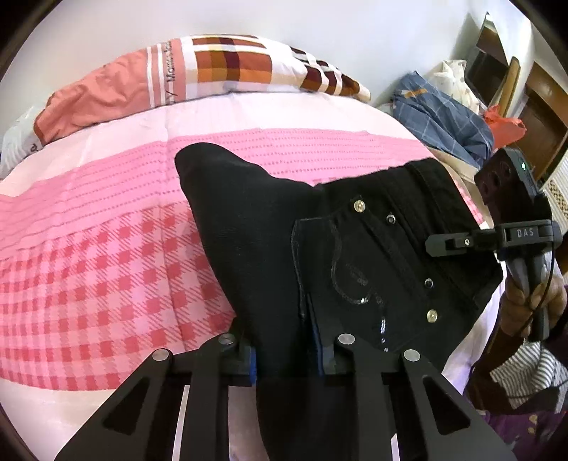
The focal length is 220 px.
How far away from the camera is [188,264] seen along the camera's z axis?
0.171 m

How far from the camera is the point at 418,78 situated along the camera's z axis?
0.610m

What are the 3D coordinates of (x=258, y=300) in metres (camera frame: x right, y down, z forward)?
(-0.012, 0.027, 0.095)

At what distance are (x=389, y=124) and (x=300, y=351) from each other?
2.011ft

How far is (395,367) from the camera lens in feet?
0.203

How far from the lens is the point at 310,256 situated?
0.442 ft

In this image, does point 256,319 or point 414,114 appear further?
point 414,114

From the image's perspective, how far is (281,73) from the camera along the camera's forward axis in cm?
39.5

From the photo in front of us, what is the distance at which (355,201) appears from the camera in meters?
0.174

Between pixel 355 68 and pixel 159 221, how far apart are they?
820mm

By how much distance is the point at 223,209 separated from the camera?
10.9cm

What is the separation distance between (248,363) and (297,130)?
35.4 centimetres

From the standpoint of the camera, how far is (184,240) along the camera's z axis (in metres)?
0.181

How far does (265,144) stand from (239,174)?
7.57 inches

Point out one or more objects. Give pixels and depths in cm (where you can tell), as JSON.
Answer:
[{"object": "pink checked bed", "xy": [89, 255]}, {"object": "black pants", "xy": [284, 255], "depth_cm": 11.9}]

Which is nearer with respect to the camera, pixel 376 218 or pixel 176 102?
pixel 376 218

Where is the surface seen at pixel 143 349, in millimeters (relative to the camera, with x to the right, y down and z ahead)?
(-104, 81, 123)

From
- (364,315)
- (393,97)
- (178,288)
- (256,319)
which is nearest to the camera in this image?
(256,319)
